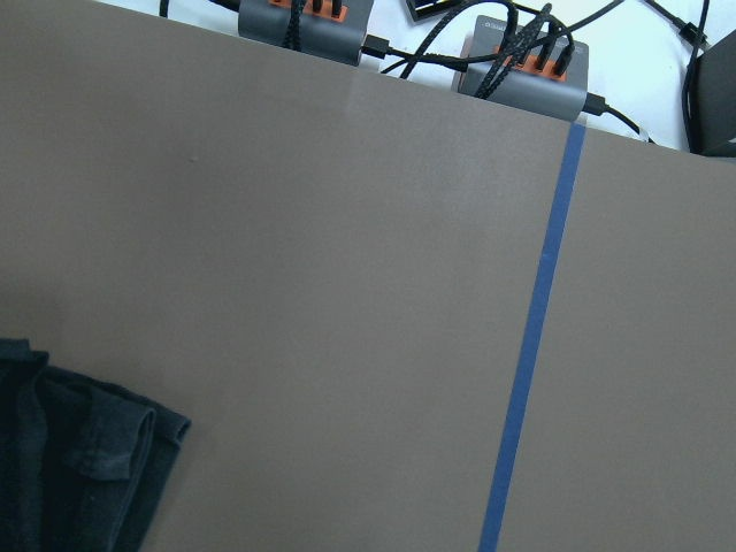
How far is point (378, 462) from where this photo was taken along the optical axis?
0.975 feet

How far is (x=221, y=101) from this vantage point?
31.0 cm

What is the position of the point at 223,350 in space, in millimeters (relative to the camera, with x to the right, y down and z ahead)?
(-81, 42, 296)

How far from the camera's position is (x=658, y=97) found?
444 millimetres

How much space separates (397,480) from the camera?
29.7 centimetres

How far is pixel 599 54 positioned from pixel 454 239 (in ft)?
0.833

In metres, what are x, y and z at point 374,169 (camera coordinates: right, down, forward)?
(0.003, -0.062, 0.314)

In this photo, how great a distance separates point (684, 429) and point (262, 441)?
0.807 ft

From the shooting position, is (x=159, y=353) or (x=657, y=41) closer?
(x=159, y=353)

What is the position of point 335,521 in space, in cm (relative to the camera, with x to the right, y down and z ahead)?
(-1.9, 13.6, 29.2)

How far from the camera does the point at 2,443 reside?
0.883 ft

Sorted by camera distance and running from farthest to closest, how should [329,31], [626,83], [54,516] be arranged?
[626,83]
[329,31]
[54,516]

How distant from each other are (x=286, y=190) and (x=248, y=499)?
0.569ft

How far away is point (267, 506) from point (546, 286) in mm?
202

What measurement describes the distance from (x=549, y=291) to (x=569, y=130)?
0.100 meters

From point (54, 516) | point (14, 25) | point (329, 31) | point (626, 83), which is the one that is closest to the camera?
point (54, 516)

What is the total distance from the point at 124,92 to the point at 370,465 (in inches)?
10.02

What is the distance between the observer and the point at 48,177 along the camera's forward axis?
297 mm

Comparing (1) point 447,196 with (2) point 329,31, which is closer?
(1) point 447,196

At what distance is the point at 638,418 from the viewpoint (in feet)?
1.023

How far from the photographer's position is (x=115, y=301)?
29.4 centimetres

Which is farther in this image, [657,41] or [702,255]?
[657,41]

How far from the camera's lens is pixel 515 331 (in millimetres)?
311
